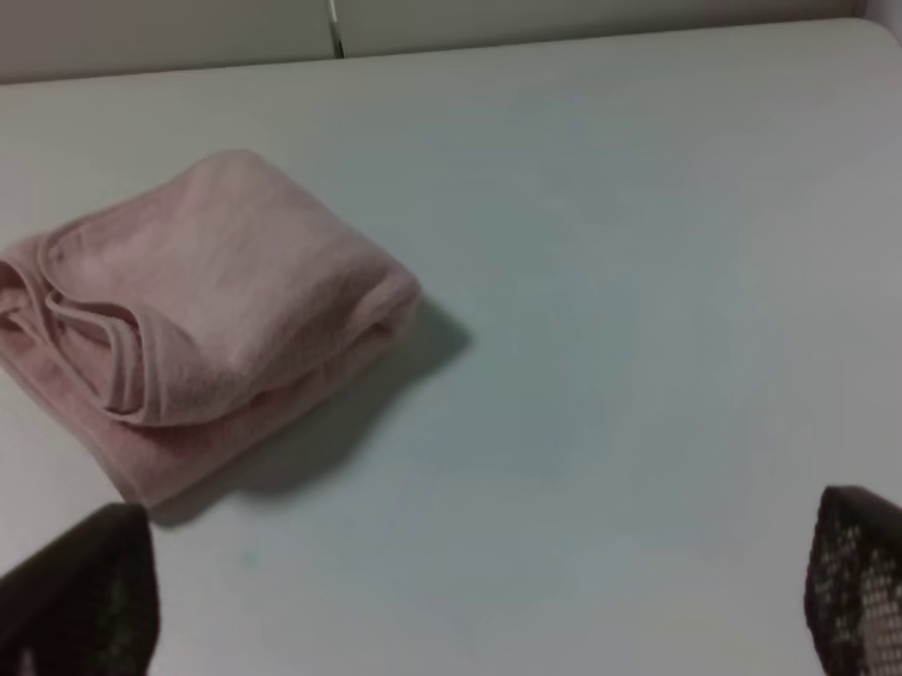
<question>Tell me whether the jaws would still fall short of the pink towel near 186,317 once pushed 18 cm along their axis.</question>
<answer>yep</answer>
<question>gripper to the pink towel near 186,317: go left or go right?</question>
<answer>left</answer>
